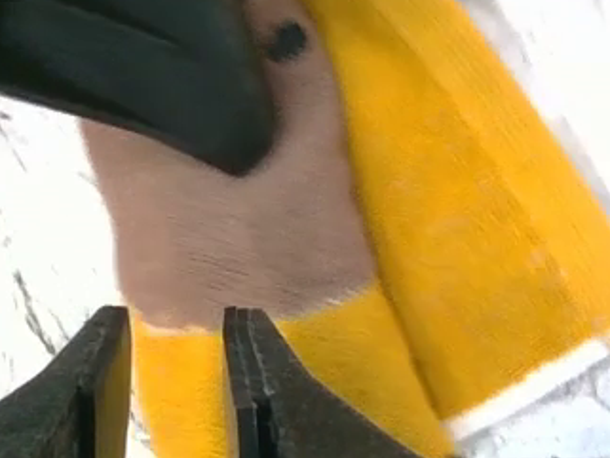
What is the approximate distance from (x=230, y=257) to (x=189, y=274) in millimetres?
13

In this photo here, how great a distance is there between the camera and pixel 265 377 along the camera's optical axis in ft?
0.346

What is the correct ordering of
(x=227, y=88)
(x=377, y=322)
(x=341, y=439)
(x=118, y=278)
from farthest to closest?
(x=118, y=278) > (x=377, y=322) > (x=227, y=88) > (x=341, y=439)

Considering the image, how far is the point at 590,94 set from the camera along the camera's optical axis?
0.196 meters

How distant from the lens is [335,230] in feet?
0.709

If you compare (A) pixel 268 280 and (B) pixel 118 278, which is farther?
(B) pixel 118 278

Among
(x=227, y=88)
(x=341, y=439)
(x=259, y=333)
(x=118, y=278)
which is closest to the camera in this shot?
(x=341, y=439)

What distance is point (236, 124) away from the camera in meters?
0.199

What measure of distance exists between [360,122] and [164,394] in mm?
90

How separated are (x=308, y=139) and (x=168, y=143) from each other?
0.039m

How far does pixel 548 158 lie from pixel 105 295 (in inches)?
5.16

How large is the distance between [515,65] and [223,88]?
70 mm

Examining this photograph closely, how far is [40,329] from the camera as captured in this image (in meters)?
0.256

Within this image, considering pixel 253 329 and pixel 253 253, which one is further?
pixel 253 253

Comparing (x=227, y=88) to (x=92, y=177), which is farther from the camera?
(x=92, y=177)

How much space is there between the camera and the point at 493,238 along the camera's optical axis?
205 mm

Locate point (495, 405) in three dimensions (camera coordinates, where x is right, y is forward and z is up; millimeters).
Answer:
(46, 208, -43)

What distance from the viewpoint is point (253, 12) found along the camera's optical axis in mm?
213

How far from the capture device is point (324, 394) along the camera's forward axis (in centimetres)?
10.1

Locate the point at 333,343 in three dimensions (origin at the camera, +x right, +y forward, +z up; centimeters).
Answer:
(0.7, 21.1, -2.9)

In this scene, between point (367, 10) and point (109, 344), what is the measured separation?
0.123m

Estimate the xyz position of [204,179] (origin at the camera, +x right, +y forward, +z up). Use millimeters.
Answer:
(-27, 217, 13)

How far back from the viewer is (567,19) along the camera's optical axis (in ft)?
0.644
